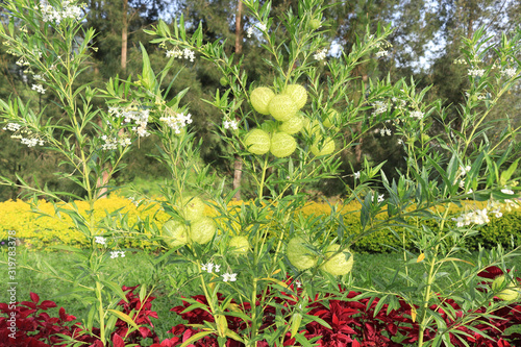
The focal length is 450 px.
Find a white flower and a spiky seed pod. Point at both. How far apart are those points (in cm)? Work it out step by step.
White flower: at (177, 121), depth ≈ 85.4 cm
Spiky seed pod: at (338, 262), depth ≈ 92.0 cm
Gap across the image ≈ 42.1 cm
Depth gap = 92.0 - 85.4 = 6.6 cm
Distance = √(gap across the image² + depth gap²) = √(42.1² + 6.6²) = 42.6 cm
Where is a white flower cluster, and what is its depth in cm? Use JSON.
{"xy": [133, 118], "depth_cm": 84.8}
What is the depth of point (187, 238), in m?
1.01
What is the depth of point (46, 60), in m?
1.14
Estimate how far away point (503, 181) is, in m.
0.67
